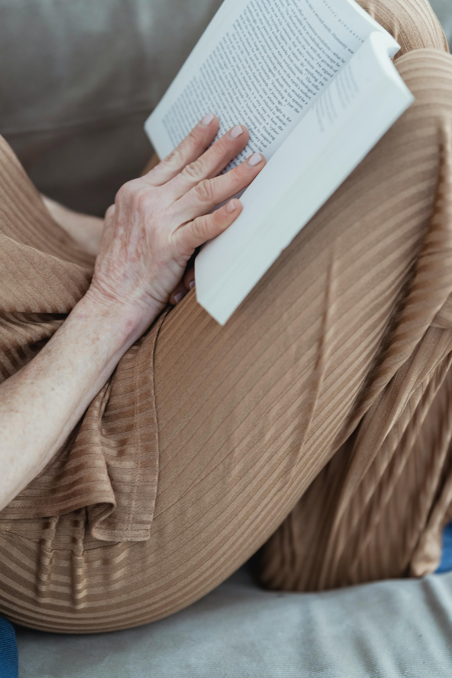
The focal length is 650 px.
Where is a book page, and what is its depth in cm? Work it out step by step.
Location: (303, 175)
Edges: (203, 305), (396, 47)
Size in pixels = sqrt((396 - 203)^2 + (305 - 47)^2) = 322 px
Actual size ≈ 20.5 cm
Distance = focal length * actual size / size in pixels = 650 * 20.5 / 322 = 41.4 cm
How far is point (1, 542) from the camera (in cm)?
47.9
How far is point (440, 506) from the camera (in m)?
0.555
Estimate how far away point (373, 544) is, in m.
0.571
